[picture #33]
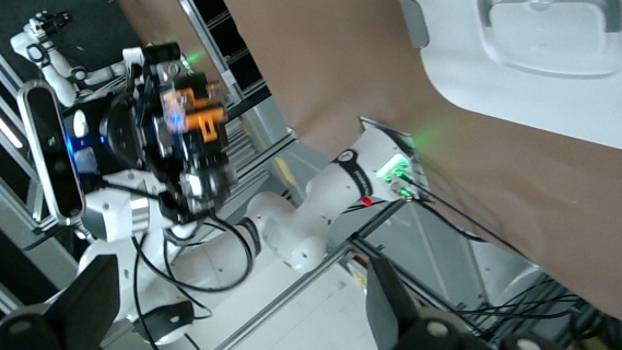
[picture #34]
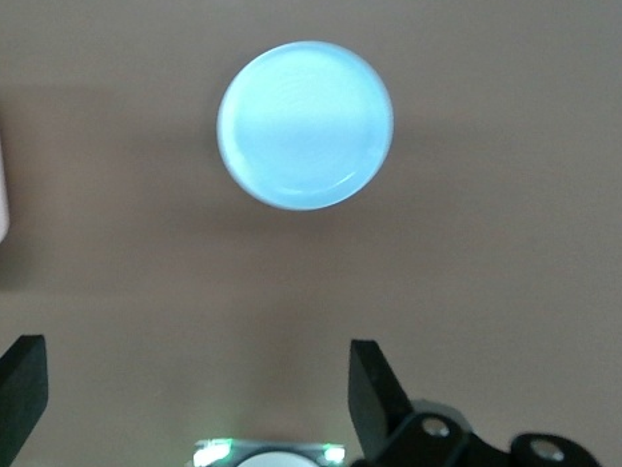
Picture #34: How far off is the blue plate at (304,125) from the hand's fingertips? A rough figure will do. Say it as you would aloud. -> four hundred thirty millimetres
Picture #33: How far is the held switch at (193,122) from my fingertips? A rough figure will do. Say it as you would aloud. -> ninety-three millimetres
